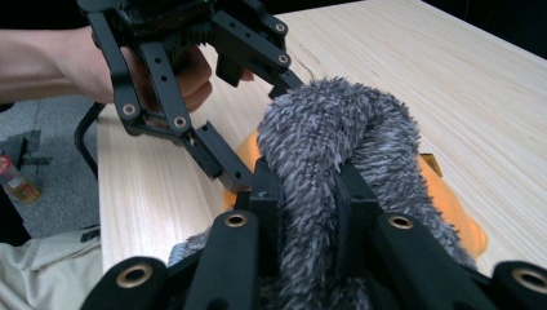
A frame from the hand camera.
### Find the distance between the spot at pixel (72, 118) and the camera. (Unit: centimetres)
Looking through the camera, the spot at pixel (72, 118) is about 133.5 centimetres away.

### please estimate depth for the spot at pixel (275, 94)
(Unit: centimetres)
The distance between the lens and the spot at pixel (275, 94) is 16.9 centimetres.

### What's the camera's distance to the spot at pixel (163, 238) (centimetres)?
The z-distance from the camera to the spot at pixel (163, 238) is 21.5 centimetres.

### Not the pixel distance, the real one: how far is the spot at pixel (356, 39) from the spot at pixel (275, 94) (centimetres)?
The distance separating the spot at pixel (356, 39) and the spot at pixel (275, 94) is roughly 33.9 centimetres.

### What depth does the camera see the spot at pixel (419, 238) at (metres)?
The camera sees the spot at pixel (419, 238) at a depth of 0.061 metres.

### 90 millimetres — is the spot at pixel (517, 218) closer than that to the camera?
no

